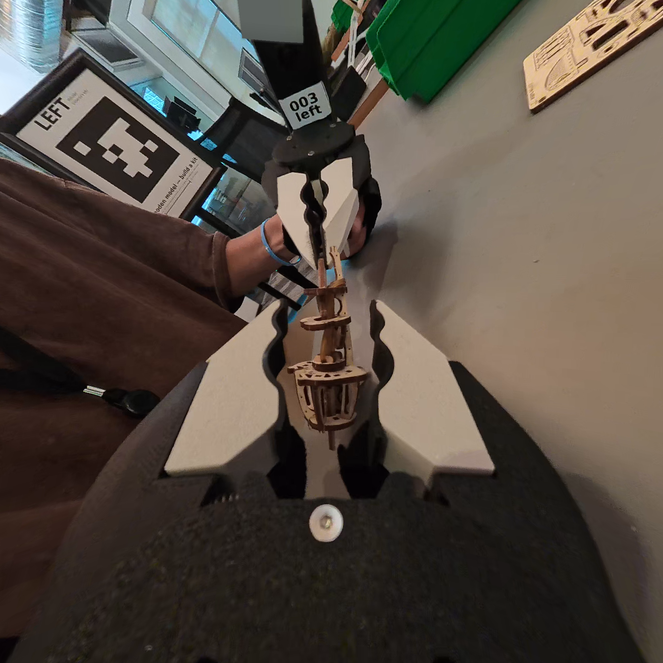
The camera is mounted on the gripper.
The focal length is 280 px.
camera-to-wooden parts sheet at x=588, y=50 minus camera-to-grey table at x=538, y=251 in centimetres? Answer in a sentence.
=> From the viewpoint, the wooden parts sheet at x=588, y=50 is farther than the grey table at x=538, y=251 by approximately 3.7 centimeters.
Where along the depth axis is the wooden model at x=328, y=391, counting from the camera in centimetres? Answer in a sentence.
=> The estimated depth of the wooden model at x=328, y=391 from the camera is 14.5 centimeters.
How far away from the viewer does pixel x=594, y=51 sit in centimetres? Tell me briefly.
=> The distance from the camera to pixel x=594, y=51 is 18.3 centimeters.
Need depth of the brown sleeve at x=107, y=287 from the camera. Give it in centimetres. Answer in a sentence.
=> The distance from the camera to the brown sleeve at x=107, y=287 is 31.2 centimeters.
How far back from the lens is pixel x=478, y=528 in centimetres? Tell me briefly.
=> In camera coordinates, pixel x=478, y=528 has a depth of 4.9 centimeters.
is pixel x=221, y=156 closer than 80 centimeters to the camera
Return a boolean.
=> false
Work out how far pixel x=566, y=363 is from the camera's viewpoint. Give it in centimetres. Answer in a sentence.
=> Relative to the camera, pixel x=566, y=363 sits at a depth of 11.6 centimeters.
